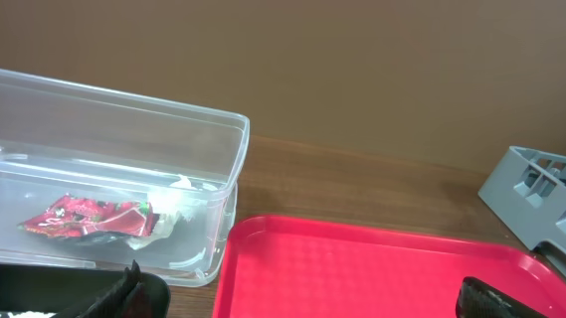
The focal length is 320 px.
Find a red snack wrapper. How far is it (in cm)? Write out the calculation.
Location: (80, 217)
Endpoints: (37, 216), (152, 216)
Span in the image = 152 - 37 = 115 px
Physical span ≈ 9.7 cm
Distance = focal length * physical span / span in the image = 320 * 9.7 / 115 = 27.0 cm
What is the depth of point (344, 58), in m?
0.555
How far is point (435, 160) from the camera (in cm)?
67.6
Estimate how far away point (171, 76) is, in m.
0.546
